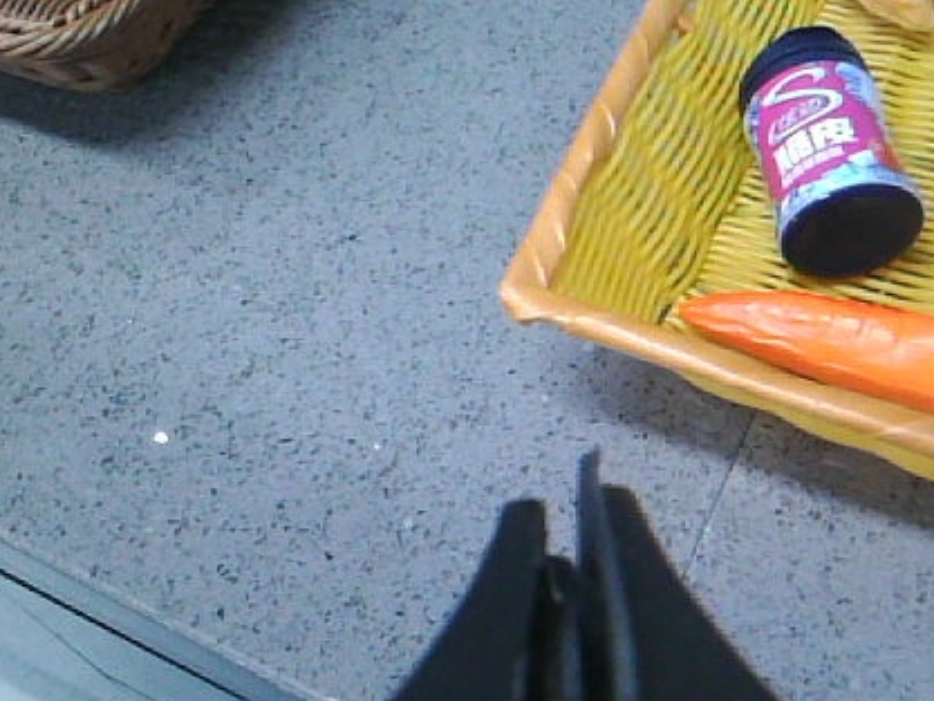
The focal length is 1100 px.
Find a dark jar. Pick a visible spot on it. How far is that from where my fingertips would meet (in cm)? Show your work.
Where the fingertips would meet: pixel (579, 581), depth ≈ 11.7 cm
Dark jar: pixel (850, 209), depth ≈ 35.2 cm
Forward = object depth − fingertip depth = 35.2 − 11.7 = 23.5 cm
Right of the fingertips ≈ 9.2 cm
Down from the fingertips ≈ -5.4 cm
Distance = √(forward² + right² + down²) = √(23.5² + 9.2² + (-5.4)²) = 25.8 cm
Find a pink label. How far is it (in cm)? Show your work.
Location: (814, 119)
Edge pixels: (754, 145), (879, 108)
Apparent size = √((879 − 754)² + (145 − 108)²) = 130 px
Physical size ≈ 4.2 cm
Distance = focal length × physical size / apparent size = 1100 × 4.2 / 130 = 35.5 cm
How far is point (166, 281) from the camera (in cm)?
41.1
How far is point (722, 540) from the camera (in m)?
0.338
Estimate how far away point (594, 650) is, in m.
0.092
